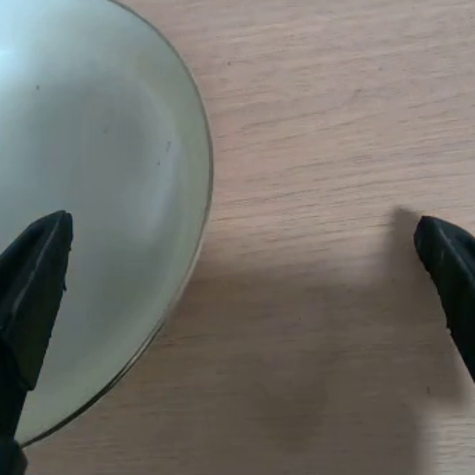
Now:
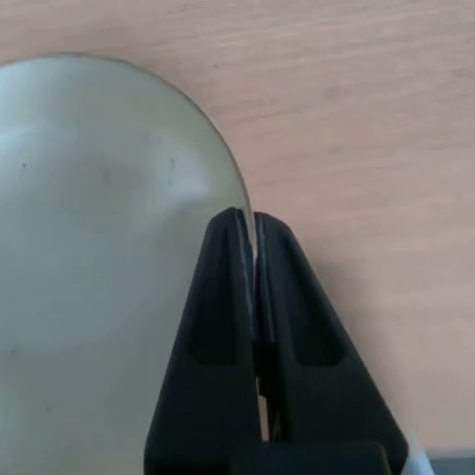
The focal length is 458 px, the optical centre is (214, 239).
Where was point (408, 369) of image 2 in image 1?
[456, 417]
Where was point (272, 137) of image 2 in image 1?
[291, 143]
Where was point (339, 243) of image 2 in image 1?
[370, 266]
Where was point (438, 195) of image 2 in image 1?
out of view
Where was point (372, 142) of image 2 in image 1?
[405, 151]
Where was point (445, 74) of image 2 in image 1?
out of view
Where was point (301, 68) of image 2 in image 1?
[323, 67]
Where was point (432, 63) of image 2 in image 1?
[469, 63]
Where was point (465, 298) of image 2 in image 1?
out of view
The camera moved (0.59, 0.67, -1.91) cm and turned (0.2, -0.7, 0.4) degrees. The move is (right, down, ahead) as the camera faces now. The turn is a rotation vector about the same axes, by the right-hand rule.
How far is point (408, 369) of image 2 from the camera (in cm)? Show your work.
Match in image 1: (456, 417)
Lens distortion: small
With the camera's turn undone = (456, 417) rotated by (-0.2, 0.7, -0.4) degrees = (465, 418)
Parallax in x = 465 - 408 = 57 px
Pixels from centre = 465 - 214 = 251 px
Depth = (focal length * move right - pixels from centre * move ahead) / parallax = (458 * 0.59 - 251 * (-1.91)) / 57 = (270.22 - (-479.41)) / 57 = 749.63 / 57 = 13.2 cm
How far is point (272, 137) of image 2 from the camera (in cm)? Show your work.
Match in image 1: (291, 143)
Lens distortion: small
With the camera's turn undone = (291, 143) rotated by (-0.2, 0.7, -0.4) degrees = (296, 144)
Parallax in x = 296 - 272 = 24 px
Pixels from centre = 296 - 214 = 82 px
Depth = (focal length * move right - pixels from centre * move ahead) / parallax = (458 * 0.59 - 82 * (-1.91)) / 24 = (270.22 - (-156.62)) / 24 = 426.84 / 24 = 17.8 cm
